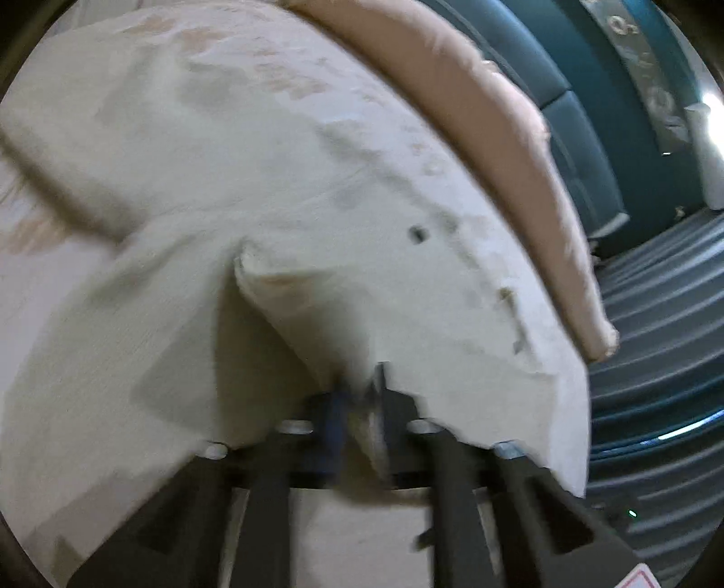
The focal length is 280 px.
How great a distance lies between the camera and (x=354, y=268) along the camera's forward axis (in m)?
0.206

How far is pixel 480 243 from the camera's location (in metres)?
0.398

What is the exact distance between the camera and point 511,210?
22.57 inches

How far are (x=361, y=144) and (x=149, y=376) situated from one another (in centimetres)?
28.8

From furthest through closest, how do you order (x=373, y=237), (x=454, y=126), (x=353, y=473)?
1. (x=454, y=126)
2. (x=373, y=237)
3. (x=353, y=473)

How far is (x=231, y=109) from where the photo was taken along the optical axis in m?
0.169

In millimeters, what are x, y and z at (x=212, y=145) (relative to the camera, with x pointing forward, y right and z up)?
(151, -105, 110)

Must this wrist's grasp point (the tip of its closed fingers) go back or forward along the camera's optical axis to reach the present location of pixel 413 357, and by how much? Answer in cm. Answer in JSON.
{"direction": "forward", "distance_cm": 8.6}

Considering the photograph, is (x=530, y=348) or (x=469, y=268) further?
(x=530, y=348)

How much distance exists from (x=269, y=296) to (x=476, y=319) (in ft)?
0.822

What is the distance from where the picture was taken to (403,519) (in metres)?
0.158

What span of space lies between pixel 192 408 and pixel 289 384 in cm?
5.5

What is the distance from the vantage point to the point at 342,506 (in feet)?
0.446

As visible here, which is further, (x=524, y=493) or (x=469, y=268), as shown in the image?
(x=469, y=268)

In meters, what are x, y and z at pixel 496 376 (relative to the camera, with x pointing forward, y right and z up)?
(0.301, 0.158, -0.086)

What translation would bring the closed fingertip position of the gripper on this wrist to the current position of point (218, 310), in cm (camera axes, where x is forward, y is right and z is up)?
(0.1, -7.5, 3.2)

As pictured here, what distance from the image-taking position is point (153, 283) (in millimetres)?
110

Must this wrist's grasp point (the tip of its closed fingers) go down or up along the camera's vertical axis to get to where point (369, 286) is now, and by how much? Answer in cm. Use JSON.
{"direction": "up", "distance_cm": 4.8}

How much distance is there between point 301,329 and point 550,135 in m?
1.689

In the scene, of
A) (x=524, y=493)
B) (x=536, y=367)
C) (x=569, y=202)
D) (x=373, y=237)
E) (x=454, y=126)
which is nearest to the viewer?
(x=524, y=493)

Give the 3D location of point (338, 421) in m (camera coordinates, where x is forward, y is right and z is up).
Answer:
(0.085, -0.008, -0.038)

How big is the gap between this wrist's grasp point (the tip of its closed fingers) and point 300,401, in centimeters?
4.2

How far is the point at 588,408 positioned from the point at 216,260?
1.374 metres

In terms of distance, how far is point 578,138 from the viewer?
101.8cm

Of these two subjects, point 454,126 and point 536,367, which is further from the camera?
point 454,126

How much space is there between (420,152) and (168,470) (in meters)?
0.451

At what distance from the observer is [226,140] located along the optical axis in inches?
6.30
